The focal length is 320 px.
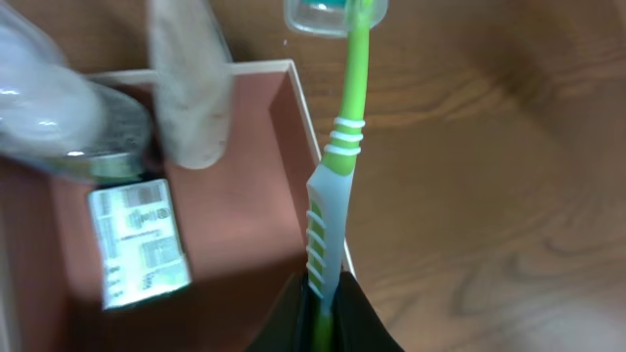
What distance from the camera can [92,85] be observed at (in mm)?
161

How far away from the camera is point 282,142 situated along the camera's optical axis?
303mm

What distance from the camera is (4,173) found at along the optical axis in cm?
18.0

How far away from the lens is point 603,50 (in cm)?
54.6

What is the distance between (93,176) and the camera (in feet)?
0.71

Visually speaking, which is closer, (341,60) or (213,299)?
(213,299)

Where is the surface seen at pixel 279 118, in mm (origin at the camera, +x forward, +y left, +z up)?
(295, 33, 54)

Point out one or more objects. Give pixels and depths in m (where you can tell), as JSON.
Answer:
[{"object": "green-and-white packet", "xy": [142, 245], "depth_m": 0.236}, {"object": "pale cone-shaped tube", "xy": [191, 93]}, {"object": "green-and-white toothbrush", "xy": [333, 186]}, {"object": "clear bottle", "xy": [44, 109]}]

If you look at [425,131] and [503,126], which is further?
[503,126]

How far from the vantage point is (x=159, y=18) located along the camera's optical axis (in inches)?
5.30

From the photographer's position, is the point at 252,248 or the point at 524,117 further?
the point at 524,117

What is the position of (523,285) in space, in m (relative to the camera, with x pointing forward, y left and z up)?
(0.387, -0.257, -0.133)

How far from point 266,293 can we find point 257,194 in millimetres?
91

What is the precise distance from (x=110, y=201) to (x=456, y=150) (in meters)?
0.37

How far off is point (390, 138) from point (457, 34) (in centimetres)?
20.0

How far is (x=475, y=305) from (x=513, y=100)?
286 millimetres

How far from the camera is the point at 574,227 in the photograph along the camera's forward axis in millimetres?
435

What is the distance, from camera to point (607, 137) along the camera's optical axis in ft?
1.64
